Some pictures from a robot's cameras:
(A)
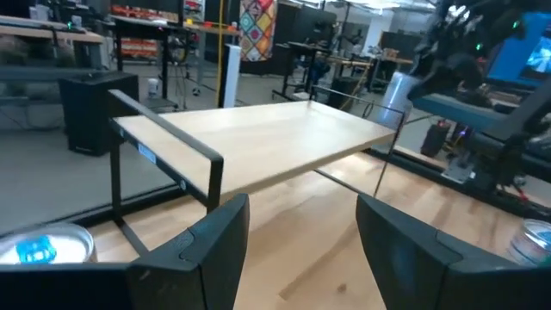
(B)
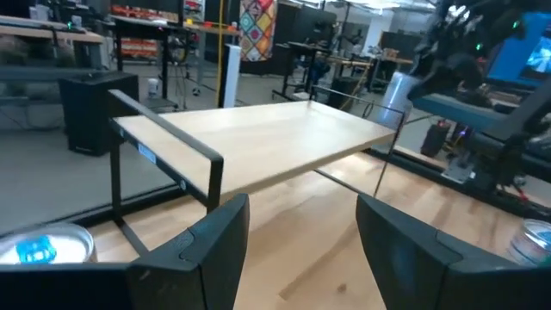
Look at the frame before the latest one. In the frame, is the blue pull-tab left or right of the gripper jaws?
left
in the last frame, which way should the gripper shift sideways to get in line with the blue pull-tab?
left
